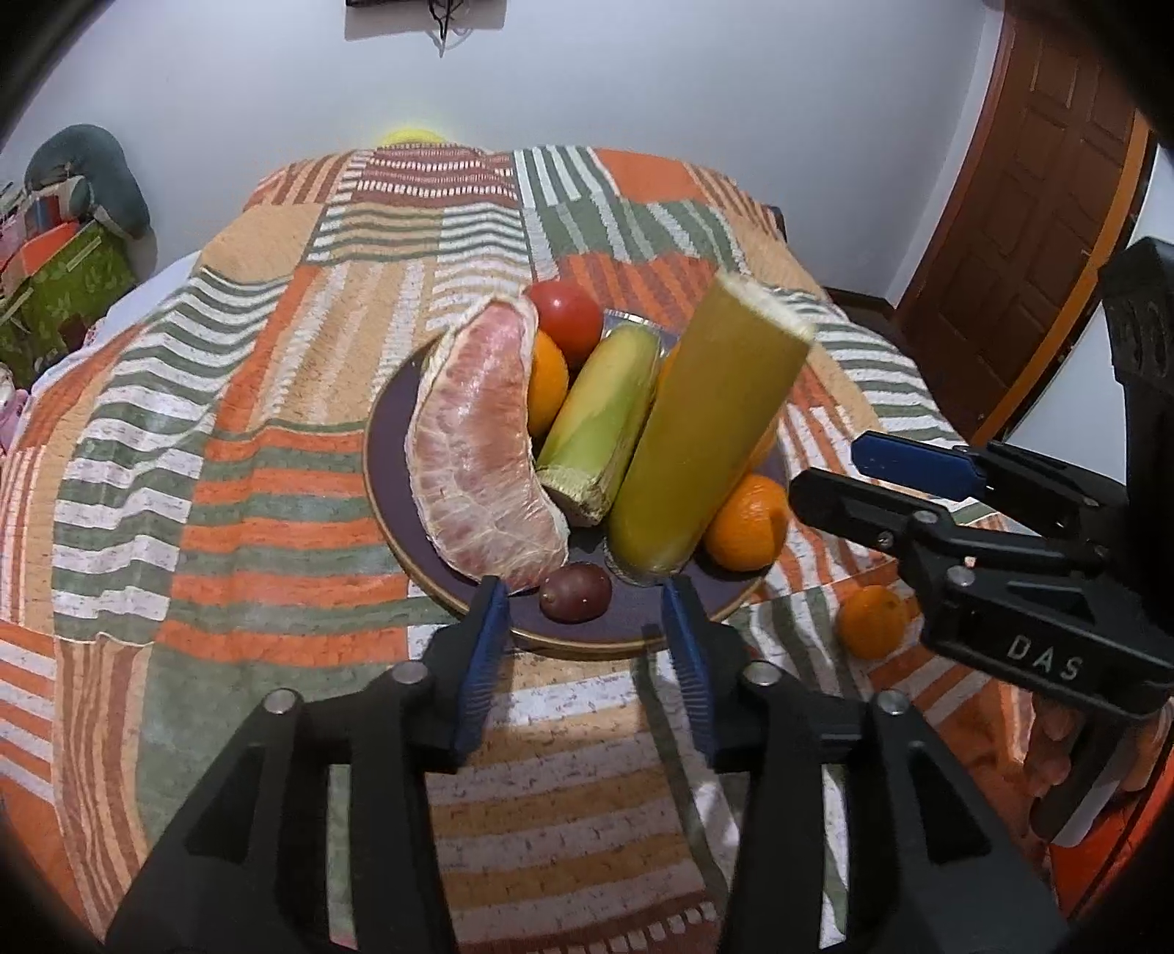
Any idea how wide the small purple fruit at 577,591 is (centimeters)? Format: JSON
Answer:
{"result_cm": 2.6}
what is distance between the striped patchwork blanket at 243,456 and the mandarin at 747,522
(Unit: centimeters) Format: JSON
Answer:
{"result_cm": 22.4}
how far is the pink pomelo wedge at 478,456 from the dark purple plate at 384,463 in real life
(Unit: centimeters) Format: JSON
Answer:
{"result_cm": 5.2}
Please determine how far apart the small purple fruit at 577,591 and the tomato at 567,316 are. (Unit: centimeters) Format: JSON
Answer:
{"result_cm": 13.1}
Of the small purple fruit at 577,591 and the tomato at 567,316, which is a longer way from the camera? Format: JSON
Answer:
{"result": "tomato"}
